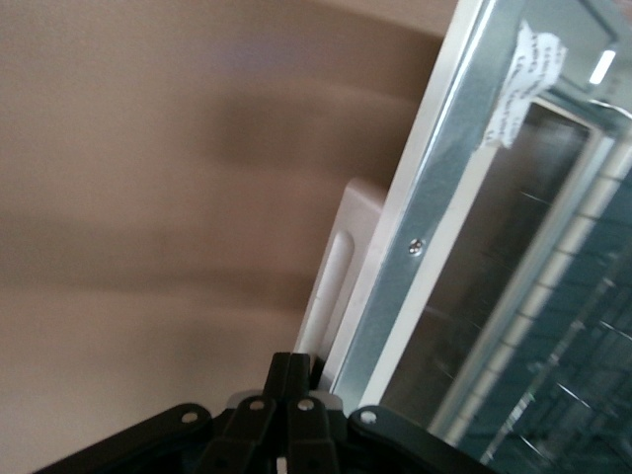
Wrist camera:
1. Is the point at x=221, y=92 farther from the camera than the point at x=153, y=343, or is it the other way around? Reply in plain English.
Between the point at x=153, y=343 and the point at x=221, y=92, the one that lies farther from the camera is the point at x=153, y=343.
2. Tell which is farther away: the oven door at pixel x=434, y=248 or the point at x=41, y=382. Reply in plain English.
Seen from the camera, of the oven door at pixel x=434, y=248 and the point at x=41, y=382 the further one is the point at x=41, y=382.
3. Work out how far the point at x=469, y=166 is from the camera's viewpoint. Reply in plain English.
The point at x=469, y=166 sits 4.8 inches from the camera.
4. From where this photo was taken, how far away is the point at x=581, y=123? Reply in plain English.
The z-distance from the camera to the point at x=581, y=123 is 7.4 inches.
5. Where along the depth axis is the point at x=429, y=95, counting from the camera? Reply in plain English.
The point at x=429, y=95 is at a depth of 4.5 inches.
